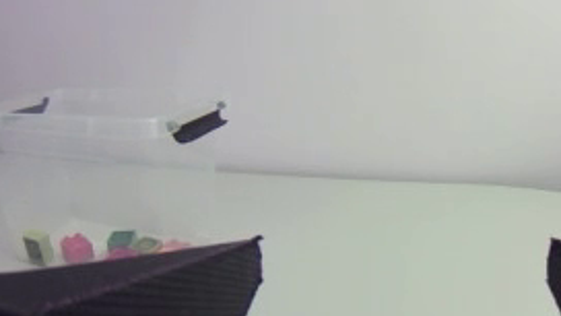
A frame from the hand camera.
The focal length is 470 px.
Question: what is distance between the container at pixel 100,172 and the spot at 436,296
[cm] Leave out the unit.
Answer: 34.8

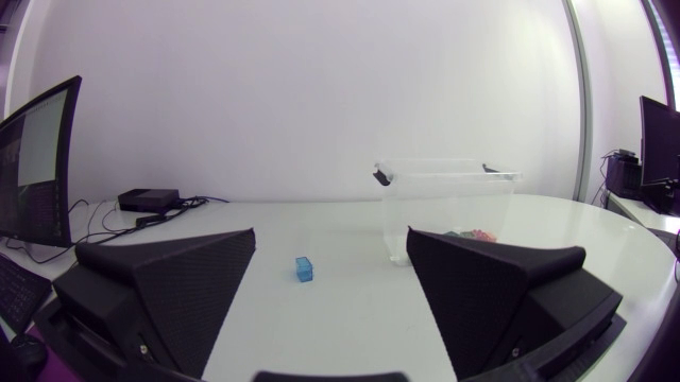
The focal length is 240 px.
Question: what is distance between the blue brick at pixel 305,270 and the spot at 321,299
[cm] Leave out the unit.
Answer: 6.1

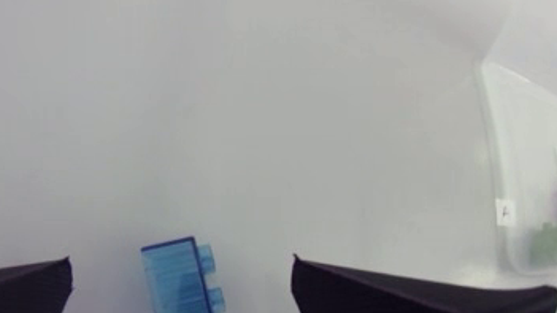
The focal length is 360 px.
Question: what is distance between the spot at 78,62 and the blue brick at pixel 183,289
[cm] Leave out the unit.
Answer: 13.9

